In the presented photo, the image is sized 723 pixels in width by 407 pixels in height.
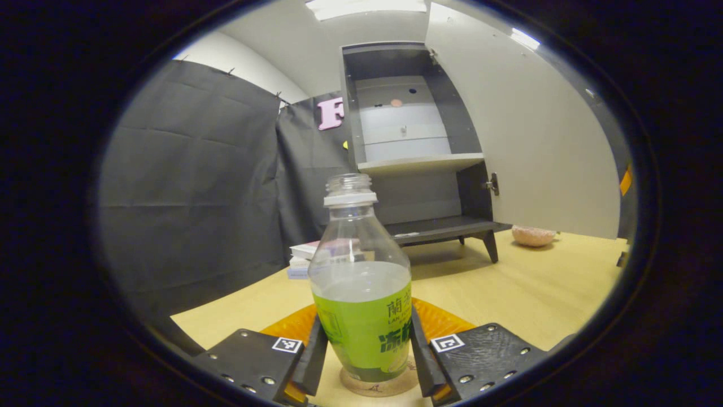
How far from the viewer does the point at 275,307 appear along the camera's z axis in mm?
335

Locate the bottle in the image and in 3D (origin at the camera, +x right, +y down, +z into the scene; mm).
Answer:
(362, 293), at (1, 49, 79)

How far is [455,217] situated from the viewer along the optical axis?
0.59 m

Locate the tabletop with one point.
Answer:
(525, 293)

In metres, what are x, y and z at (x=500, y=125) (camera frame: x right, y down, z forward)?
(0.321, -0.209, 0.280)

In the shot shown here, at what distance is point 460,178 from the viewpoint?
0.61 meters

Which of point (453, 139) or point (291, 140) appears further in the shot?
point (291, 140)

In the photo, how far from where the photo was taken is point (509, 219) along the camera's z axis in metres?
0.31

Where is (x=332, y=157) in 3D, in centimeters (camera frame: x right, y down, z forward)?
(-17.3, -34.5, 107.9)

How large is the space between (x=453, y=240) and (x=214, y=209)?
1158 mm

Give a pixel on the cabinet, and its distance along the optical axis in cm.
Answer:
(414, 147), 70.8 cm

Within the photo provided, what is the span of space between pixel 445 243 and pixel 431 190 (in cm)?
28.0

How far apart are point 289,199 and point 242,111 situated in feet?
2.66

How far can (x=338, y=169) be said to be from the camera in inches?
41.94

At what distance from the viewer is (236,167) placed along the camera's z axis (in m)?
0.83

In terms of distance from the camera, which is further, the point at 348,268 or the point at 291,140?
the point at 291,140

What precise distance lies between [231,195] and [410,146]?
3.036 ft

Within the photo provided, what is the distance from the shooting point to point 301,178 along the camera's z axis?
1.08 meters

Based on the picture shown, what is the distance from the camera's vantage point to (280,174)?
1.10m

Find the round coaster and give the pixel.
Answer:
[377, 386]

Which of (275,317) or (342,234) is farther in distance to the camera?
(275,317)
